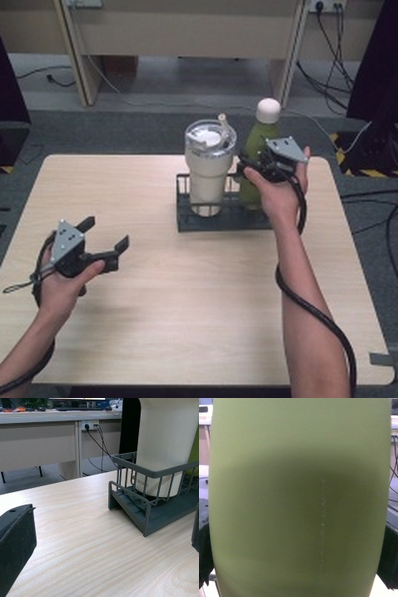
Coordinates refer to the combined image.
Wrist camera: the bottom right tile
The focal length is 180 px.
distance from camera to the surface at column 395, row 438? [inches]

roughly 51 inches

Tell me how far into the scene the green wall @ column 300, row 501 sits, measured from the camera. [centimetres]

roughly 5 centimetres

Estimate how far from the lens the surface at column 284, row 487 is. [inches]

roughly 2 inches

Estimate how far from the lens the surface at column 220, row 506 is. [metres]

roughly 0.06 metres

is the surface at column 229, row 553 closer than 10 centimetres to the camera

yes

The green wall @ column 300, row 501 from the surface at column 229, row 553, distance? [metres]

roughly 0.03 metres

